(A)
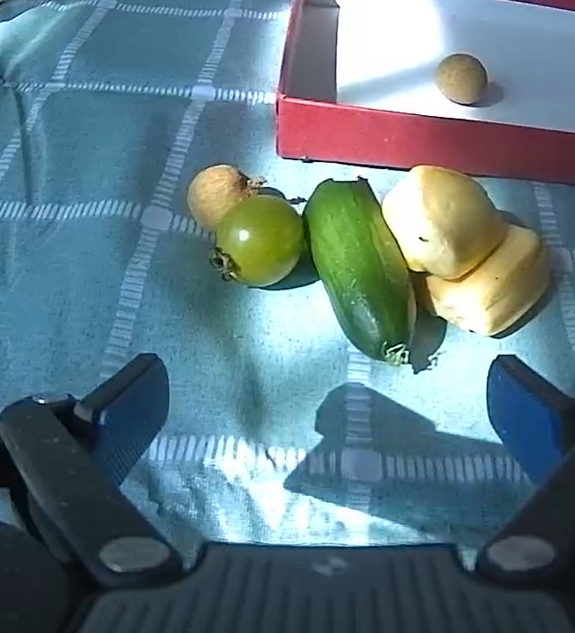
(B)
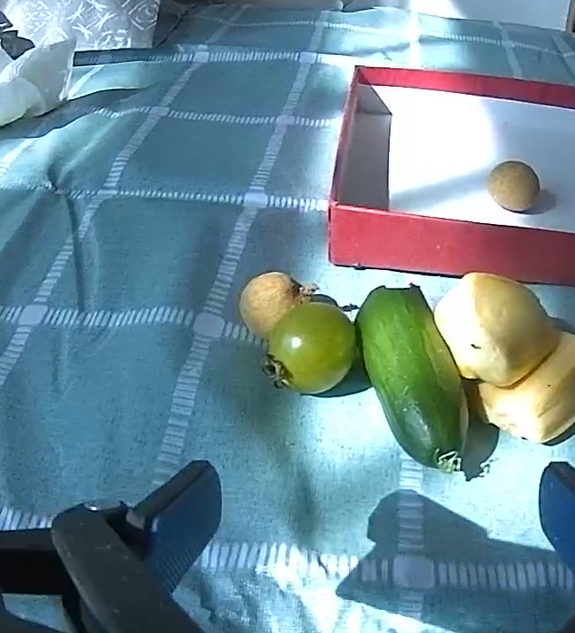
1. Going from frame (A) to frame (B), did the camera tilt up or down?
up
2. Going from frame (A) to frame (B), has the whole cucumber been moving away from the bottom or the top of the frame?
the top
